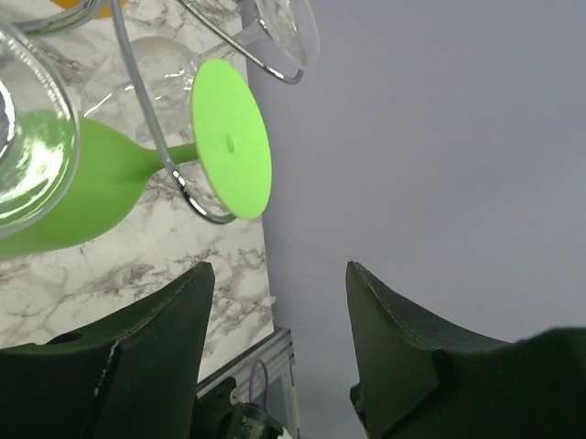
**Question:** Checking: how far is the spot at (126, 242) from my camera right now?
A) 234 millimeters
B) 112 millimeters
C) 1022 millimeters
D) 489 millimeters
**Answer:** D) 489 millimeters

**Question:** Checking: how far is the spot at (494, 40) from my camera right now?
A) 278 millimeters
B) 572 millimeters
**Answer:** B) 572 millimeters

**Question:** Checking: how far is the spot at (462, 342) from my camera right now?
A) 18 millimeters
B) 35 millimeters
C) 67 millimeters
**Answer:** C) 67 millimeters

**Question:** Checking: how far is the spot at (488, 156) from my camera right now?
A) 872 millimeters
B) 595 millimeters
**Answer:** B) 595 millimeters

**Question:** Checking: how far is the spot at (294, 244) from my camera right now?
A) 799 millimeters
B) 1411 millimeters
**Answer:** A) 799 millimeters

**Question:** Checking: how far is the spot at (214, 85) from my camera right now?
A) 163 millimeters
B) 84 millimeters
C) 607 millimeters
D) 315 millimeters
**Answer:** A) 163 millimeters

